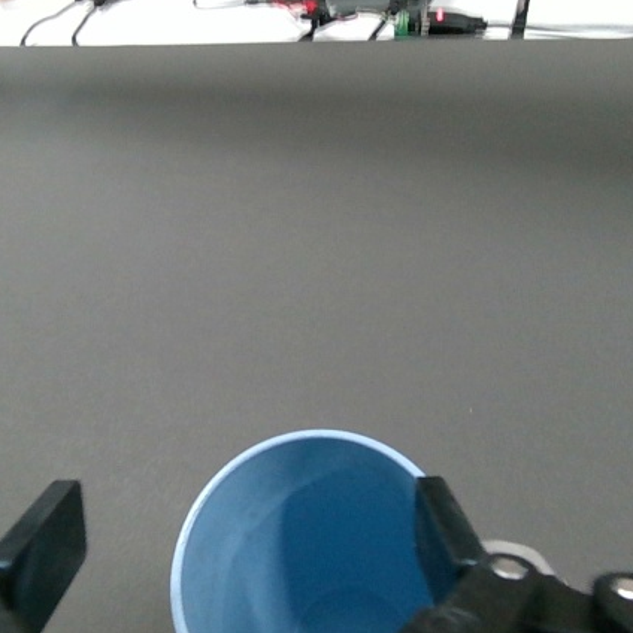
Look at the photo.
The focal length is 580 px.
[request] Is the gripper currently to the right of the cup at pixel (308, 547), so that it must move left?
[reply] No.
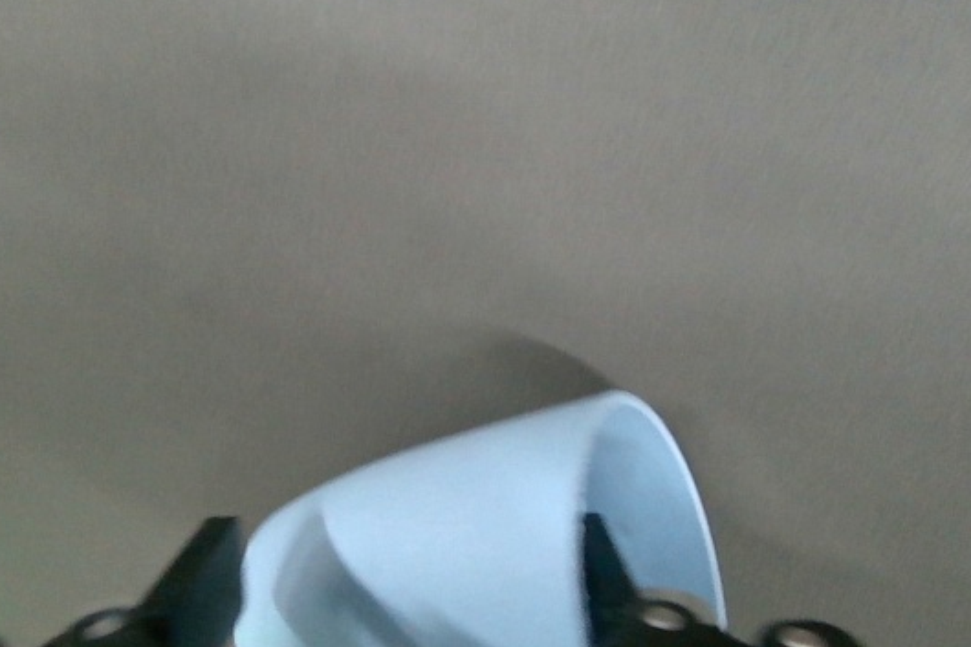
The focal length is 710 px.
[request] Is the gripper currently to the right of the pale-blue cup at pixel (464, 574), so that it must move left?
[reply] No.
